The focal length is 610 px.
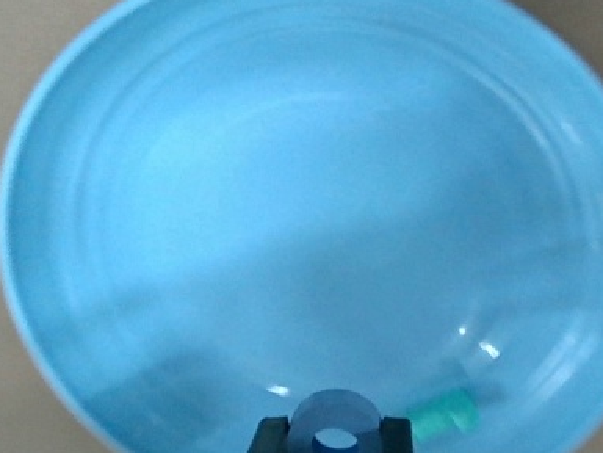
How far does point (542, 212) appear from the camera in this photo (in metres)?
0.182

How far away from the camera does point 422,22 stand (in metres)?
0.159

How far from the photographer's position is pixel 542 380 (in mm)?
202

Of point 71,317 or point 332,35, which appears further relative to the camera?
point 71,317

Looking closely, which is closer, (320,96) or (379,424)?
(379,424)

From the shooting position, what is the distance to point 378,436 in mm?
147

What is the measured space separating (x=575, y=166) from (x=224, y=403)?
0.149 m

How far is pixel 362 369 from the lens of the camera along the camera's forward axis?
21.9 cm

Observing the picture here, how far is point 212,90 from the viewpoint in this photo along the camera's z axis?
183 millimetres

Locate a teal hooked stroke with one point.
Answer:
(448, 408)

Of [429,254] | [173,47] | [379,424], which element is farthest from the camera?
[429,254]

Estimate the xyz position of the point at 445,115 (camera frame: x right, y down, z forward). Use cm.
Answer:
(4.3, -3.3, 17.6)

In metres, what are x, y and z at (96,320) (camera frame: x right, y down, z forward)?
(-0.069, 0.032, 0.215)

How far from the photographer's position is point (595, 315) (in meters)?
0.185

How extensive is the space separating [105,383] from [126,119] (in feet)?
0.306

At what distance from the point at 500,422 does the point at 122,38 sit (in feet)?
0.571

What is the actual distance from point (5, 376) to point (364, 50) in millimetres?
188

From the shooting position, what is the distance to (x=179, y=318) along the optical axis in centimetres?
21.9
